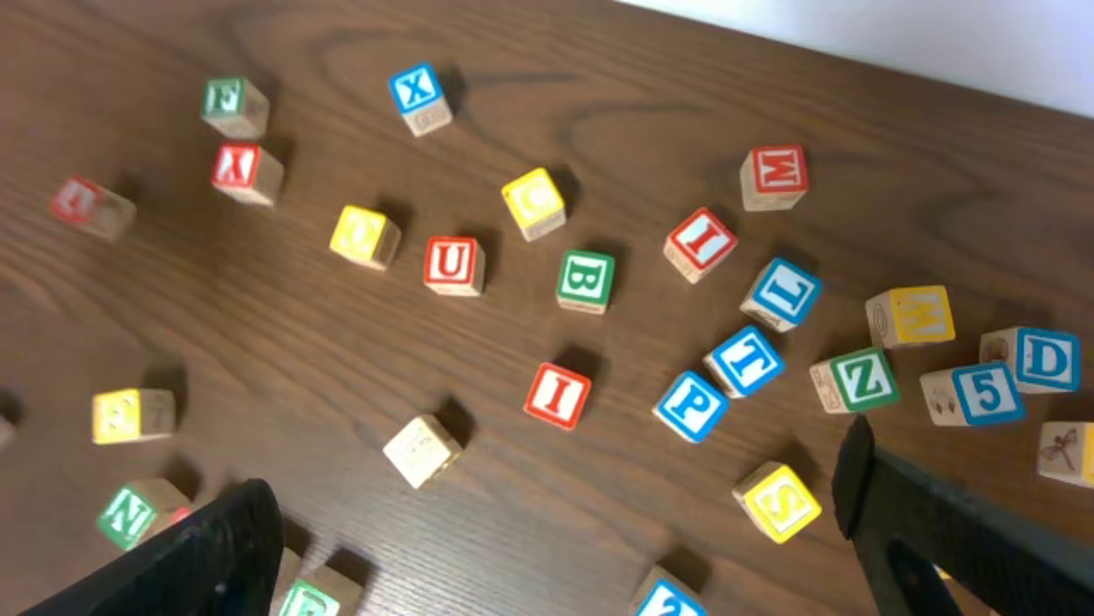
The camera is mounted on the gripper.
1. How far does the camera sit from the yellow block near (359, 231)?
34.8 cm
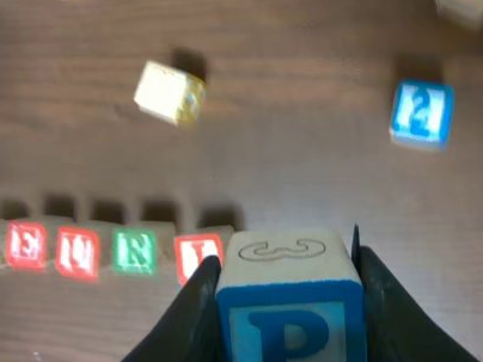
2. How far does the camera sit from the green block near (133, 255)?
24.8 cm
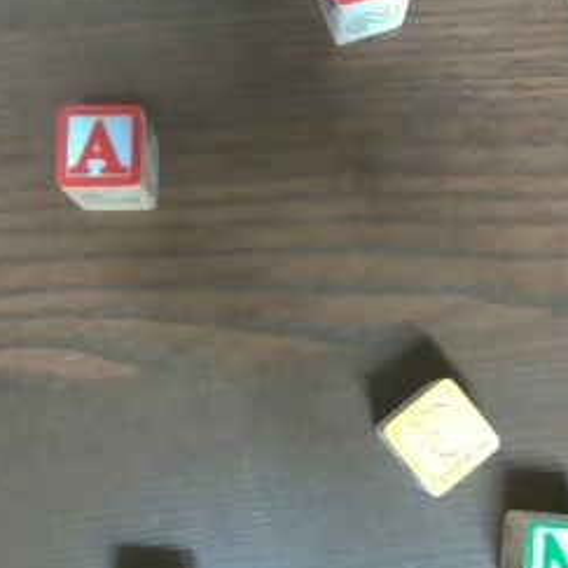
3. How far does the camera sit from the yellow-faced cube?
26.1 cm
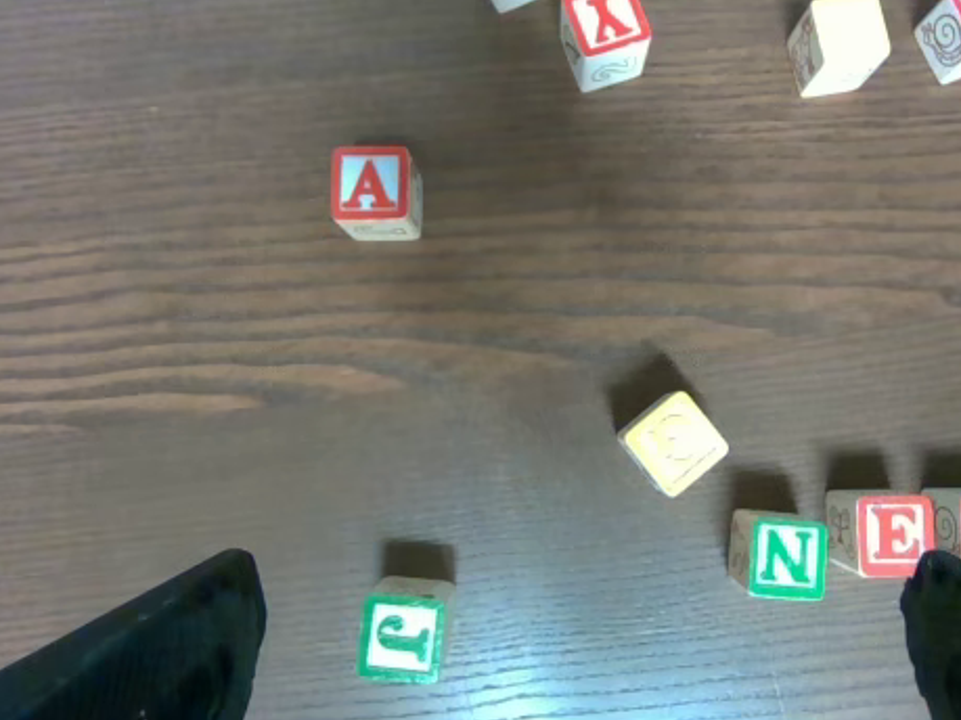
4. How far does the camera sit from the yellow cube near (673, 442)?
26.0 cm
